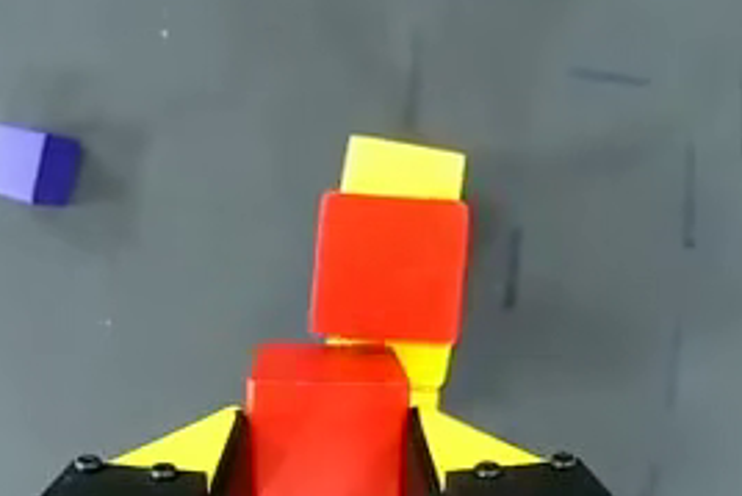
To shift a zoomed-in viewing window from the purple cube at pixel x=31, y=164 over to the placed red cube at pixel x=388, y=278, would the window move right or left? Right.
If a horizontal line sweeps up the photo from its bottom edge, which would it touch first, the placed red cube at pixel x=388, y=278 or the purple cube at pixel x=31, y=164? The placed red cube.
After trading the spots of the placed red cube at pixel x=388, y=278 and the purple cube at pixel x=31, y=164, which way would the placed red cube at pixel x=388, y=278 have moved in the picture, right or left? Left.
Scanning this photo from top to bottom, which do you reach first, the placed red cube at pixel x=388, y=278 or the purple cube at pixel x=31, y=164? The purple cube.
